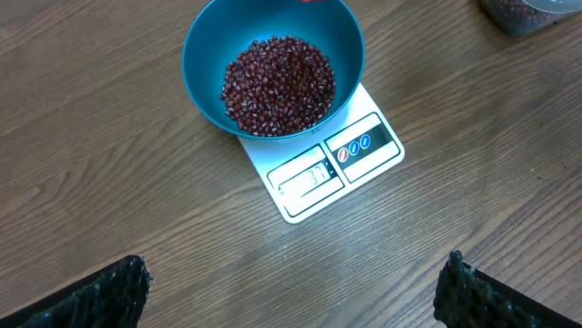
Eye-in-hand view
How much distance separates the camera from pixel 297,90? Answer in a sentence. I'd estimate 12.5 inches.
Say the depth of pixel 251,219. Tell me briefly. Looks like 13.6 inches.
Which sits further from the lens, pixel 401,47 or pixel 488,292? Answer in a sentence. That's pixel 401,47.
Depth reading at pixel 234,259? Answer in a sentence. It's roughly 13.2 inches from the lens.
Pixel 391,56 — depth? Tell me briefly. Around 15.0 inches.
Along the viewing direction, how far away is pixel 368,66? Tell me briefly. Roughly 15.0 inches from the viewpoint.
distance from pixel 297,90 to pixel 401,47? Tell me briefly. About 6.4 inches, straight-line.
